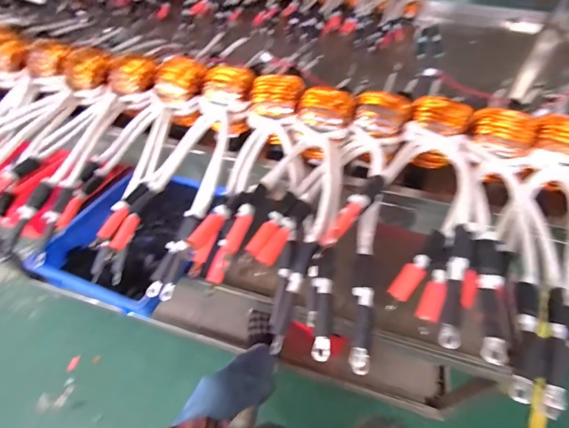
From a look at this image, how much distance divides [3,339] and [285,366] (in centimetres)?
107.4

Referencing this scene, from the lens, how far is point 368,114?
39.2 cm

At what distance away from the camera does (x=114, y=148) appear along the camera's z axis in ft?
1.366

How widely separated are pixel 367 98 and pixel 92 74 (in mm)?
377

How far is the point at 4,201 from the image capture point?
0.385m

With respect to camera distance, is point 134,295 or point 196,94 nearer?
point 196,94

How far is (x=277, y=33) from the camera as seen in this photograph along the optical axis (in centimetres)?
72.1

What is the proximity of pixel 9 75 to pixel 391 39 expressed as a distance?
0.683m

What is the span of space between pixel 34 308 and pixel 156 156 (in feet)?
4.118

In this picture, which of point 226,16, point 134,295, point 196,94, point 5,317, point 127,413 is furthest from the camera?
point 5,317

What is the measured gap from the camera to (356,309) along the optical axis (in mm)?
736

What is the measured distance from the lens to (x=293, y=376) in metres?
1.082

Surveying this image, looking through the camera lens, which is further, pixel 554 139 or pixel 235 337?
pixel 235 337

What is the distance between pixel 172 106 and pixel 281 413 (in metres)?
1.025

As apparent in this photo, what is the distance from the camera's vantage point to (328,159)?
0.341 metres

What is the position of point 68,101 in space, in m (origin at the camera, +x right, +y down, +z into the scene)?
(-0.295, -0.154, 0.441)

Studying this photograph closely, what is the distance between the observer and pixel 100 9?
2.536 feet

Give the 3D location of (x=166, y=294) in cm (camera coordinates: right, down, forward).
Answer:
(-11.9, 8.1, 32.6)

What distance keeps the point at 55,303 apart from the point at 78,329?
13.9cm

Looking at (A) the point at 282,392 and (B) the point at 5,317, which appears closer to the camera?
(A) the point at 282,392

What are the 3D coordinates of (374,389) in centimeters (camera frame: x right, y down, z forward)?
(29.3, 56.7, 104.4)

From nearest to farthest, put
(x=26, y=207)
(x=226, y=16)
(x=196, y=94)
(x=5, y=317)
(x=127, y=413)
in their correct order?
(x=26, y=207) < (x=196, y=94) < (x=226, y=16) < (x=127, y=413) < (x=5, y=317)

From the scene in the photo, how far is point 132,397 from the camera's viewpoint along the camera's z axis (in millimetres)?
1085
